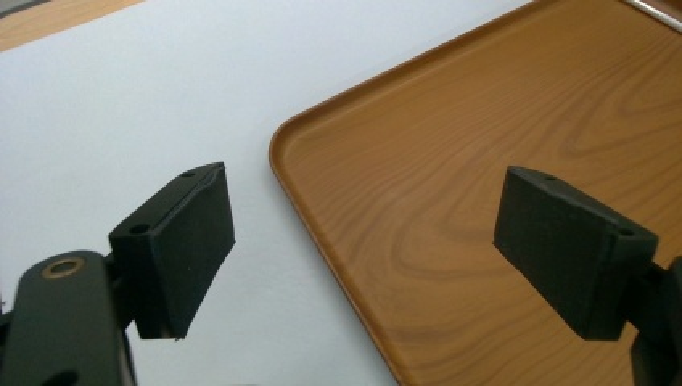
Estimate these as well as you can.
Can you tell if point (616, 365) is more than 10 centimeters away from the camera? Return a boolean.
True
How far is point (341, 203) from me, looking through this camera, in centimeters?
23.4
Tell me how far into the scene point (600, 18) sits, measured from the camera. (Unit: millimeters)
302
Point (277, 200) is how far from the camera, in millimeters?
240
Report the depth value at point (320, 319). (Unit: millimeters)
203
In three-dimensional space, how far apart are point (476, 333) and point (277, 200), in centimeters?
14.7
